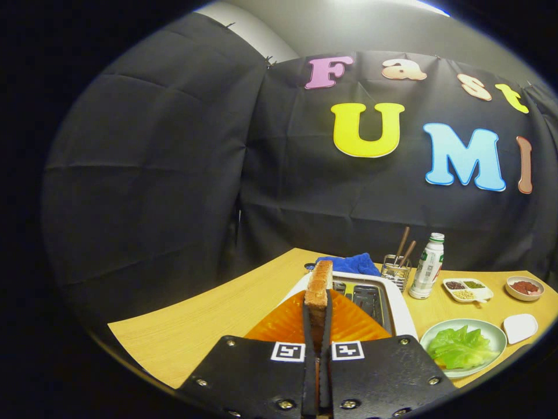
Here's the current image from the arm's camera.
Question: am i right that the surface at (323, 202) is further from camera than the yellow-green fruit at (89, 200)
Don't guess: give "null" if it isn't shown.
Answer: null

Question: At which pixel can you see the tabletop, and how far away, in centimeters? Don't guess: give "null" if it isn't shown.
Answer: (197, 326), 28.7 centimeters

Question: Camera-to-toaster range? Measure in centimeters. Number only. Don't guess: give "null" if it isn't shown.
Answer: 14.9

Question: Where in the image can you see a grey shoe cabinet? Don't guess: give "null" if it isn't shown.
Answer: null

Question: From this vantage point, how far off is the surface at (404, 107)? Measure in centimeters. Number only.
Answer: 56.1

Question: Estimate the real-world distance between the surface at (189, 198) and the surface at (267, 116). Measure in centimeters. Number only.
Answer: 61.4

